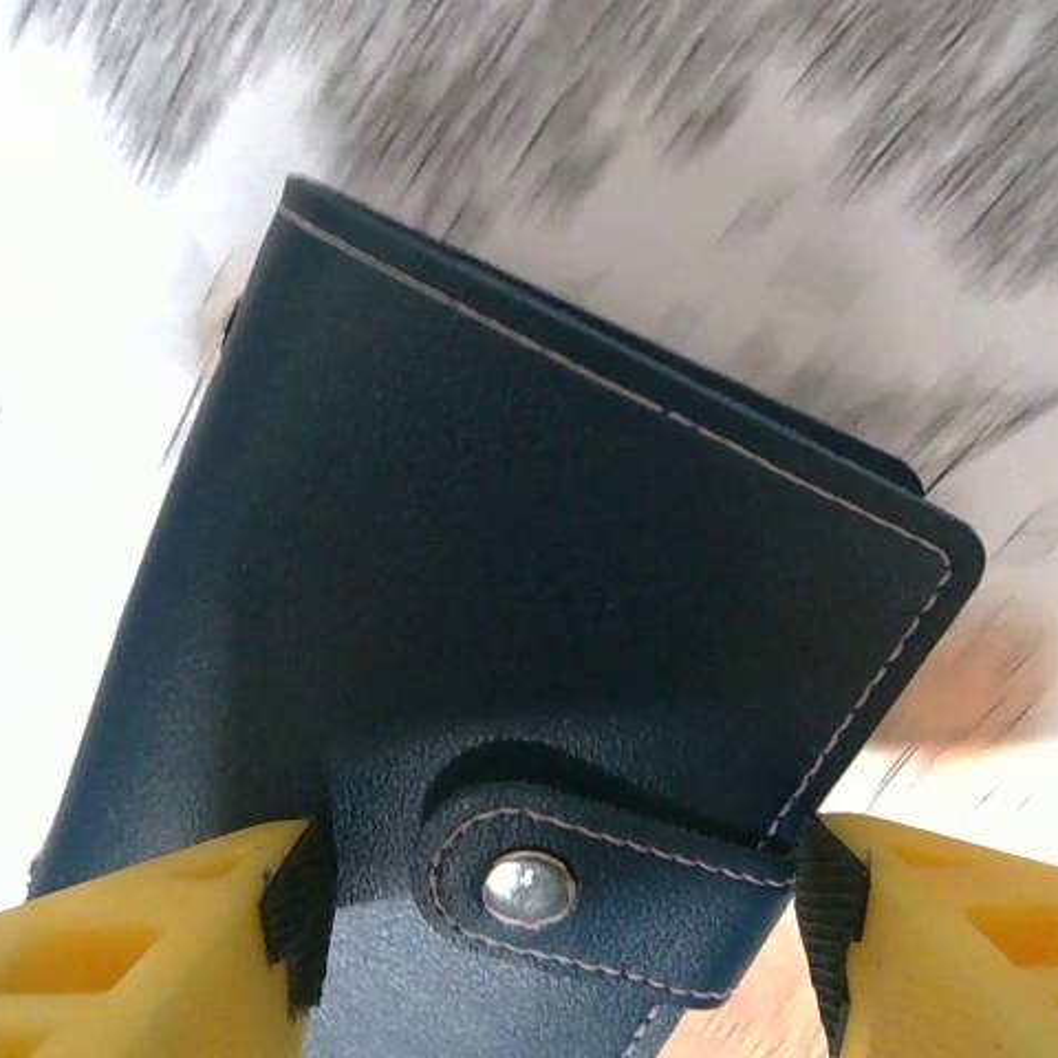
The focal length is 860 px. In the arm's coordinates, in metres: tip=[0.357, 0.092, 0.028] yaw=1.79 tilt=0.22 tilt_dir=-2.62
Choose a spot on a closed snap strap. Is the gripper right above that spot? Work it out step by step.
Closed snap strap: at (583, 871)
Going straight down, the gripper lands at: (566, 856)
Error right in the picture ≈ 0.003 m
Error up in the picture ≈ 0.002 m
Picture right, in the arm's axes = (cos(yaw), sin(yaw)) = (cos(1.79), sin(1.79)) = (-0.217, 0.976)
Picture up, in the arm's axes = (-sin(yaw), cos(yaw)) = (-0.976, -0.217)
Move = error right × picture right + error up × picture up = 0.003 × (-0.217, 0.976) + 0.002 × (-0.976, -0.217) = (-0.003, 0.002) m
Target = tip + move = (0.357, 0.092) + (-0.003, 0.002) = (0.354, 0.094) m
Length of the move = √((-0.003)² + 0.002²) = 0.004 m
Lined up (within 0.02 m)? 0.004 < 0.02, so yes
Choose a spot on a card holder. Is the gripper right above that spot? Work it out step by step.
Card holder: at (549, 574)
Going straight down, the gripper lands at: (566, 856)
Error right in the picture ≈ -0.001 m
Error up in the picture ≈ 0.033 m
Picture right, in the arm's axes = (cos(yaw), sin(yaw)) = (cos(1.79), sin(1.79)) = (-0.217, 0.976)
Picture up, in the arm's axes = (-sin(yaw), cos(yaw)) = (-0.976, -0.217)
Move = error right × picture right + error up × picture up = -0.001 × (-0.217, 0.976) + 0.033 × (-0.976, -0.217) = (-0.032, -0.008) m
Target = tip + move = (0.357, 0.092) + (-0.032, -0.008) = (0.325, 0.084) m
Length of the move = √((-0.032)² + (-0.008)²) = 0.033 m
Lined up (within 0.02 m)? 0.033 ≥ 0.02, so no
